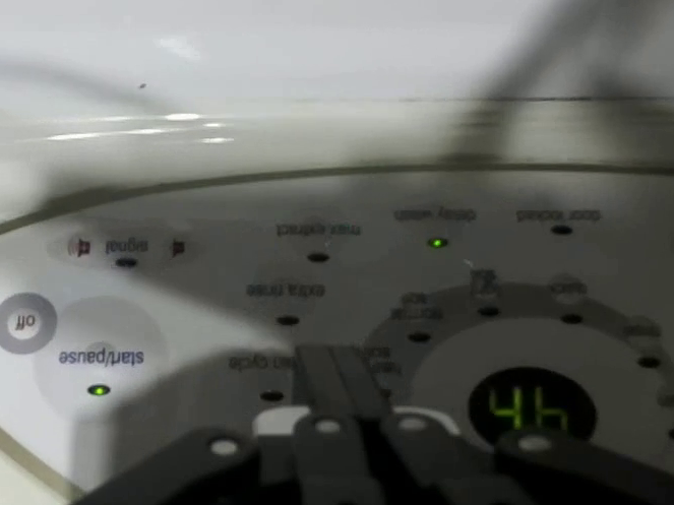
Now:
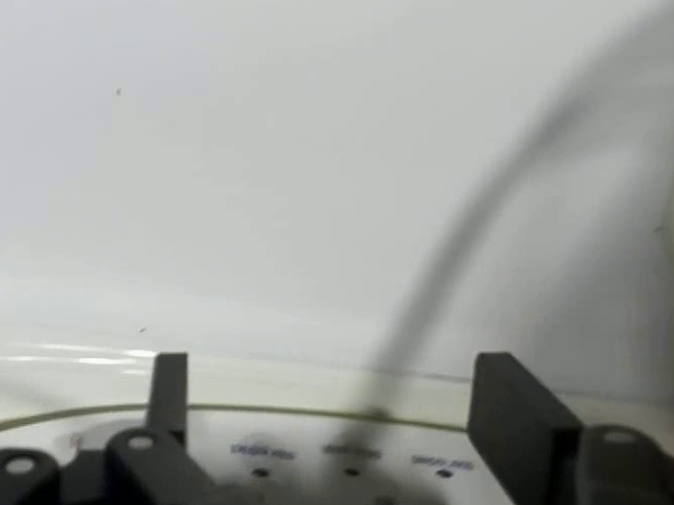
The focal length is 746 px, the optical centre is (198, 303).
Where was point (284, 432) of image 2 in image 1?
[345, 200]
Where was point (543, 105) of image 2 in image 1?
out of view
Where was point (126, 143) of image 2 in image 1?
out of view
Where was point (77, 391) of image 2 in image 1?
[71, 179]
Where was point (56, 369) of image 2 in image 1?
[39, 152]
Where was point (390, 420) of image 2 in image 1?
[486, 166]
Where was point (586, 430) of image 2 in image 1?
on the gripper
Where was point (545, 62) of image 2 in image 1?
out of view
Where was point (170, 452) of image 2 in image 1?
on the gripper
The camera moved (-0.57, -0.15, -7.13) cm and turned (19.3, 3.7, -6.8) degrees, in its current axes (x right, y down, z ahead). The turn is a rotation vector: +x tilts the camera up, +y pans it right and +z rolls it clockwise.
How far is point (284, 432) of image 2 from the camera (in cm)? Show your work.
Same point in image 1: (345, 200)
Lens distortion: small
Without the rotation = (345, 200) rotated by (-19.3, -3.7, 6.8) degrees = (293, 469)
Disparity in y = 469 - 432 = 37 px
Pixels from centre = 469 - 303 = 166 px
Depth = (focal length * move down - pixels from centre * move ahead) / disparity = (746 * (-0.15) - 166 * (-7.13)) / 37 = (-111.9 - (-1183.58)) / 37 = 1071.68 / 37 = 29.0 cm
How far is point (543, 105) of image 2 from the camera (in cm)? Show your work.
Same point in image 1: out of view, so can't triangulate
Depth by eye ≈ 27.9 cm
